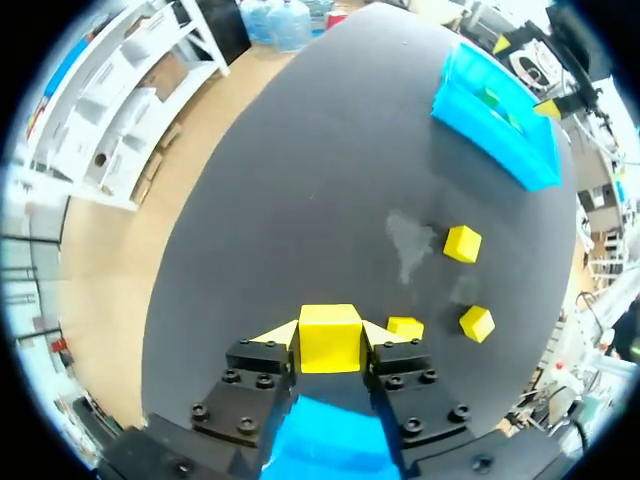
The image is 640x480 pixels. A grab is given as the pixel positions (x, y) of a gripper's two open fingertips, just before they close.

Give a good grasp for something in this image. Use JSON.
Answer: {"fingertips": [[444, 268], [468, 221]]}

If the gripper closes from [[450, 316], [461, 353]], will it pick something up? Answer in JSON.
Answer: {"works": false, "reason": "slips"}

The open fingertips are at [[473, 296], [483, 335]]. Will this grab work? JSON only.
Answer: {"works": true}

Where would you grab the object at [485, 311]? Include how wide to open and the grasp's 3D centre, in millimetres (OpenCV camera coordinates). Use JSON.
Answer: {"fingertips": [[452, 345], [491, 302]], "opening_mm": 79, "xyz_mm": [182, 100, 206]}

